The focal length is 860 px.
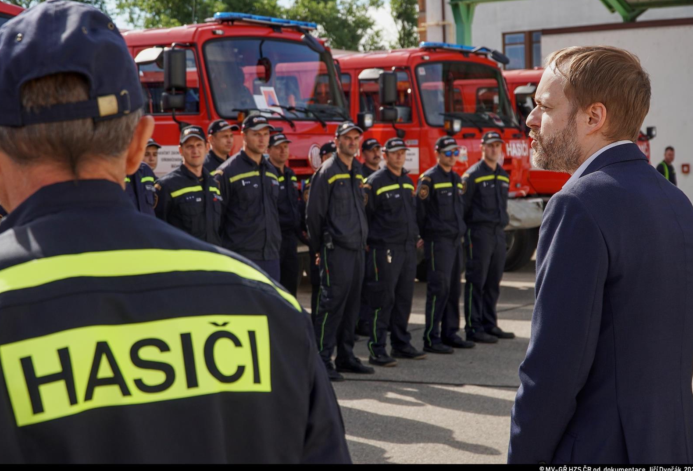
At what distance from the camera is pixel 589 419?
2002 mm

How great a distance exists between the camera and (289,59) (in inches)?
367

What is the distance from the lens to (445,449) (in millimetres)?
4922

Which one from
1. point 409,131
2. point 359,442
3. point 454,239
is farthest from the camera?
point 409,131

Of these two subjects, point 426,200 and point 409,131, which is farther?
point 409,131

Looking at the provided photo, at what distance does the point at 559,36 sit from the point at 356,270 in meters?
7.18

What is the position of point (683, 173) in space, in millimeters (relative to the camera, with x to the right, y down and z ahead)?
(5387, -1000, 13828)

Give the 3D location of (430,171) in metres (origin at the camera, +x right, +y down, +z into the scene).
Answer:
(0.79, -0.60, 8.08)

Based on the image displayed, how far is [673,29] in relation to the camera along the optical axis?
12170 mm

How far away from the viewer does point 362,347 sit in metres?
7.95

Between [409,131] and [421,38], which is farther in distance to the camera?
[421,38]

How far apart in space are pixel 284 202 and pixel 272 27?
2216 mm

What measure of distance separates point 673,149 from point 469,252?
265 inches

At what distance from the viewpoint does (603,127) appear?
2156 millimetres

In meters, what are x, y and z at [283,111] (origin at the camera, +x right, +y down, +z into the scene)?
(-0.66, -1.31, 9.14)

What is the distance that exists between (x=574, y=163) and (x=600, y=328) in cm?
45

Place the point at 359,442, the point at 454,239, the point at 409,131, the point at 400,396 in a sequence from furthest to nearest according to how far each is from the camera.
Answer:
the point at 409,131 > the point at 454,239 > the point at 400,396 > the point at 359,442

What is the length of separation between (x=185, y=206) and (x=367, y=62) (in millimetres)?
5698

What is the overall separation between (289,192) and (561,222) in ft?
20.7

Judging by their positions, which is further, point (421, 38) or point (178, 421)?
point (421, 38)

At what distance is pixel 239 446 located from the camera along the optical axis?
1.24 metres

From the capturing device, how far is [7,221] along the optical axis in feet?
4.09

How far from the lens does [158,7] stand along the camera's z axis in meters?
28.5
